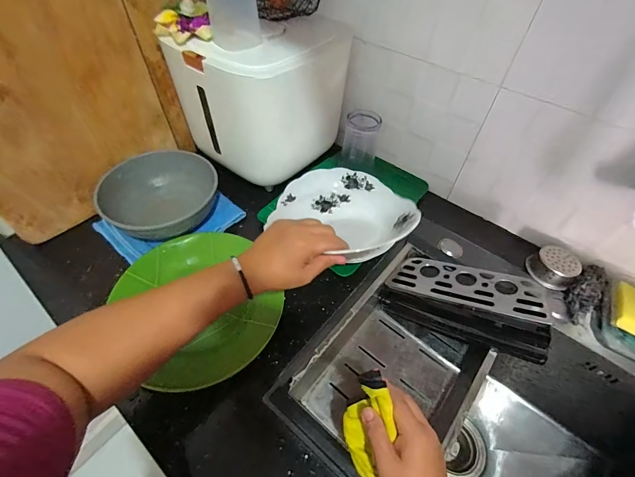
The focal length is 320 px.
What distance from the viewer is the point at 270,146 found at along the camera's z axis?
616 millimetres

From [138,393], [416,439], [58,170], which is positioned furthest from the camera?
[58,170]

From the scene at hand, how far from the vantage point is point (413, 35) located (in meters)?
0.53

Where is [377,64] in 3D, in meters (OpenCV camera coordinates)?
(0.109, -0.316, 0.590)

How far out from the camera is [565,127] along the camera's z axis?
18.42 inches

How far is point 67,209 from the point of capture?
1.820ft

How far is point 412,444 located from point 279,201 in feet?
1.31

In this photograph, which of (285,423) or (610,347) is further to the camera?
(610,347)

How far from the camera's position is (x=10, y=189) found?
0.48 meters

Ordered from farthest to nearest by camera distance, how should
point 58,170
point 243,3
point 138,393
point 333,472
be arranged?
1. point 58,170
2. point 243,3
3. point 138,393
4. point 333,472

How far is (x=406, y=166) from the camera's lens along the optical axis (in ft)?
2.19

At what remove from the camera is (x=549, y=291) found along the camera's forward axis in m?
0.53

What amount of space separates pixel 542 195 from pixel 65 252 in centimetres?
80.6

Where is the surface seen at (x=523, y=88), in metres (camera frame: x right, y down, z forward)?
(0.300, -0.218, 0.474)

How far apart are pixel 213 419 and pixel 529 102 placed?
0.62m

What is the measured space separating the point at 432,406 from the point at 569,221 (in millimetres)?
374

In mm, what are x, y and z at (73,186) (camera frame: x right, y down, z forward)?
(-412, -87, 546)

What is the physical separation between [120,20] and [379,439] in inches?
26.28

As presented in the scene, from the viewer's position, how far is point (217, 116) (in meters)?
0.55

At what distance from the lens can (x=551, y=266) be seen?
0.53 meters

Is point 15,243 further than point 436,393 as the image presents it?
Yes

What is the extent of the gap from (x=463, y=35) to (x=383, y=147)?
23.9 cm
